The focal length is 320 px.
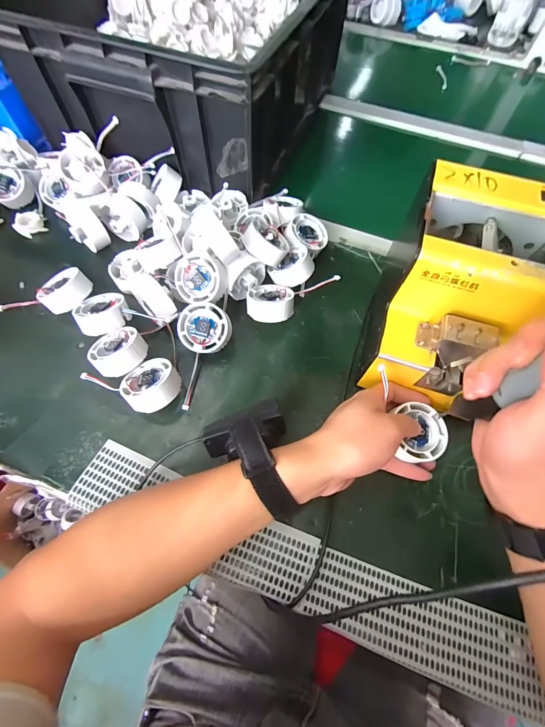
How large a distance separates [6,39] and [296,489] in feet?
1.941

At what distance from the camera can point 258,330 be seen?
0.377 m

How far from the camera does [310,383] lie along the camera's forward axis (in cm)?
34.8

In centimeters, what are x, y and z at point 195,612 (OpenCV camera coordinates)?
(-10.4, 33.5, 42.6)

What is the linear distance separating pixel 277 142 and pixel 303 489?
513mm

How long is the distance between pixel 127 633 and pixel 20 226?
1028mm

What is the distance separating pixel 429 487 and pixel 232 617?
0.299m

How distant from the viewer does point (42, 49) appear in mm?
366

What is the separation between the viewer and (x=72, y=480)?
29.7 centimetres

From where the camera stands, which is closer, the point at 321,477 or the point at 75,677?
the point at 321,477

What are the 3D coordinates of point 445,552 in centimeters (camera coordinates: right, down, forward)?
(15.5, 16.8, 28.2)

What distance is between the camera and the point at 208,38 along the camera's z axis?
1.570ft

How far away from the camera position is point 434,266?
0.810 feet

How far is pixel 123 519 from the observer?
0.756 ft

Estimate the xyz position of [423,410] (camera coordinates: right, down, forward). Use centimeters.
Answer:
(14.3, 4.5, 30.1)

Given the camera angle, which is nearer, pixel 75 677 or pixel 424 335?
pixel 424 335

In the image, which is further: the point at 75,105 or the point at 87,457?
the point at 75,105

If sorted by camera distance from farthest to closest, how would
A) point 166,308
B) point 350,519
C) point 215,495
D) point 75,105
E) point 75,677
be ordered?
1. point 75,677
2. point 75,105
3. point 166,308
4. point 350,519
5. point 215,495

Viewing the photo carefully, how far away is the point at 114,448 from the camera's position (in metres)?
0.313

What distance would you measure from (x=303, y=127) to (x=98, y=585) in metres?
0.707

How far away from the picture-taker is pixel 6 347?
383mm

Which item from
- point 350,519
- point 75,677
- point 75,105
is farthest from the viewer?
point 75,677

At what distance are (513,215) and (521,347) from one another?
6.59 inches
